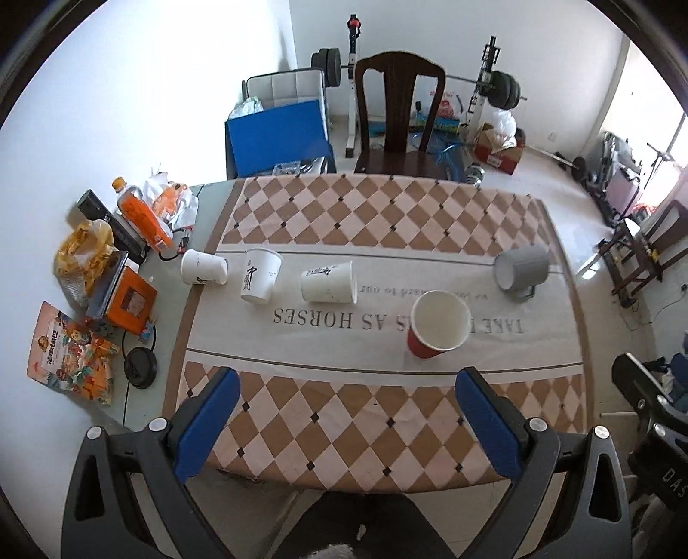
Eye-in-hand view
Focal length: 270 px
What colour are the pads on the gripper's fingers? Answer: Dark blue
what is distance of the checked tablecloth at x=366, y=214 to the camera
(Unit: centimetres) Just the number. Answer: 57.7
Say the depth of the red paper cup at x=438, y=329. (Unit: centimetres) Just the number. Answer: 39.2
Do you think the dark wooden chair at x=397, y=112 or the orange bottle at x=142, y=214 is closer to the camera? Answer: orange bottle
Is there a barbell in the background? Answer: Yes, a barbell rests on a rack behind the table.
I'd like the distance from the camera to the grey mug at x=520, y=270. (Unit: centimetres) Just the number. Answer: 41.6
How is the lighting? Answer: The room is brightly lit, with the right side looking especially bright.
